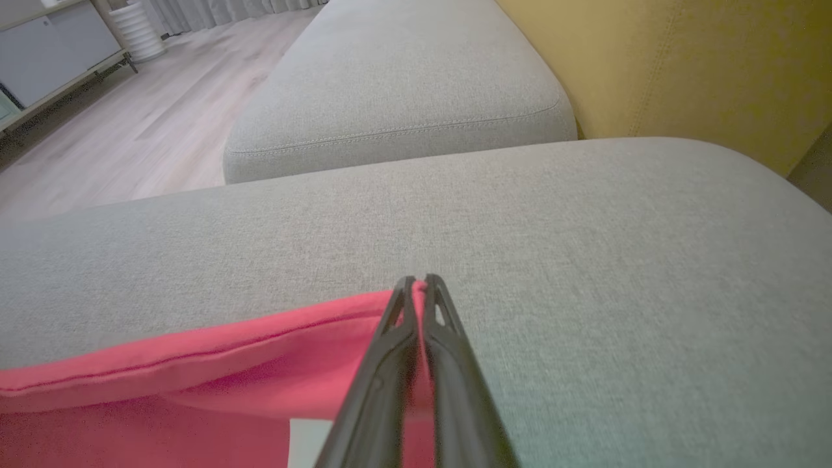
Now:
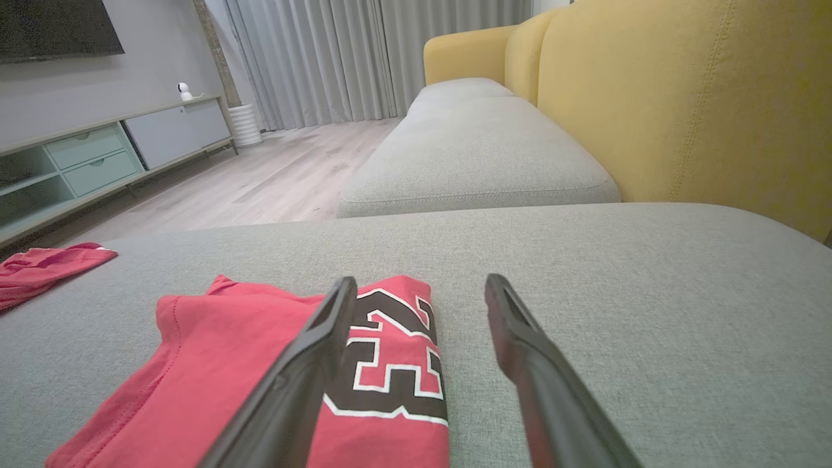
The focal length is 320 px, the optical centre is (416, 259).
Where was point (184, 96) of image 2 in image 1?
[48, 2]
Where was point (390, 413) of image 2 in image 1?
out of view
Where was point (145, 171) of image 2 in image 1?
[21, 111]
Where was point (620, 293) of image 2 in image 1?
[550, 335]
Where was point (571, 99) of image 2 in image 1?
out of view
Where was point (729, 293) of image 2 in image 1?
[701, 322]
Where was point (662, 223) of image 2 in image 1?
[620, 185]
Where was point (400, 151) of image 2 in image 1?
[302, 67]
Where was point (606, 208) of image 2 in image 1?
[550, 159]
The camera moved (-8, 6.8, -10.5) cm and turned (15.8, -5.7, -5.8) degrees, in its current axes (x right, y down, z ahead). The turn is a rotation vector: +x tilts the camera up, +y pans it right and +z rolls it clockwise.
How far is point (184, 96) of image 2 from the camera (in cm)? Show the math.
In image 1: (48, 2)
Lens distortion: too large to triangulate
Estimated depth ≈ 243.2 cm
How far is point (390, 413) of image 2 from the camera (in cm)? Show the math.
In image 1: out of view, so can't triangulate
Estimated depth ≈ 16.3 cm
